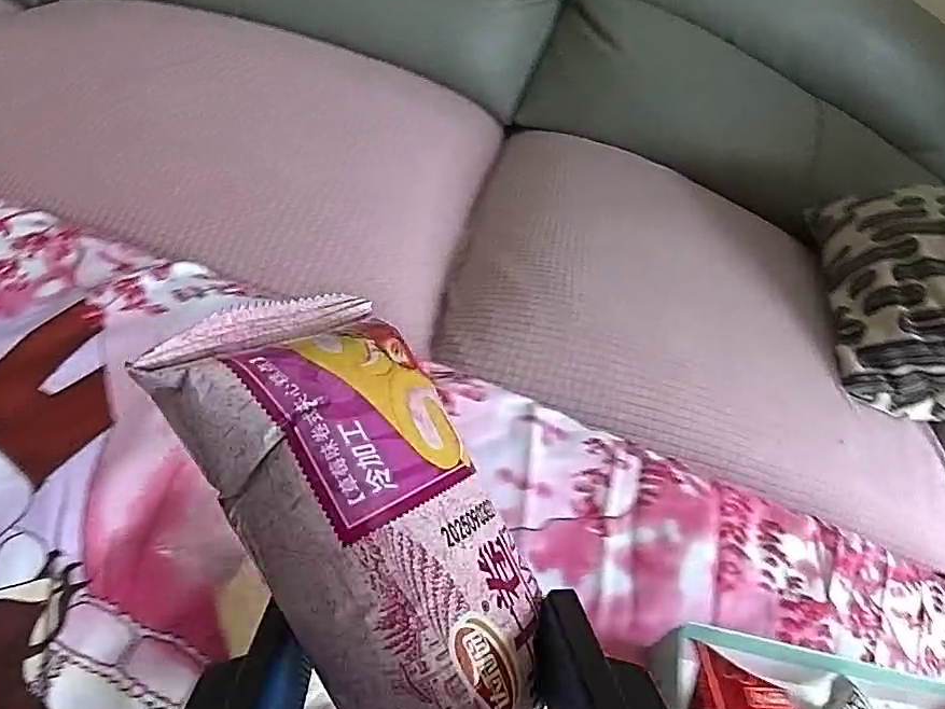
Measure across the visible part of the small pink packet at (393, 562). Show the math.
Real size ≈ 3.9 cm
Edges: (289, 621), (495, 506)
Size in pixels = √((495 - 289)² + (621 - 506)²) = 236 px
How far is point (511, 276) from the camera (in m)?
0.514
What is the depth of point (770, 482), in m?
0.427
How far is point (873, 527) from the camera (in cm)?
43.2
